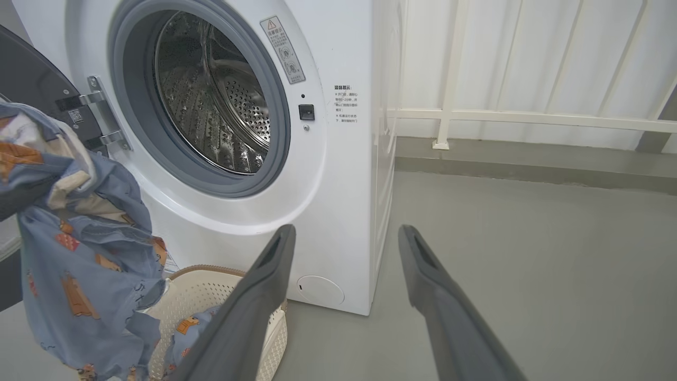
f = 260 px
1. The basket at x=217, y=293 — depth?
58.1 cm
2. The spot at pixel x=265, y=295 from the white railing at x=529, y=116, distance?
120.7 cm
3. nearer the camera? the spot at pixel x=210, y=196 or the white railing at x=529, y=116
the spot at pixel x=210, y=196
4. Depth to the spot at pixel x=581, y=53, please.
86.9 cm
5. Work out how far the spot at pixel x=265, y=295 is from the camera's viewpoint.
7.2 cm
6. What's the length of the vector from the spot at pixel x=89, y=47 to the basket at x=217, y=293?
50.7 cm
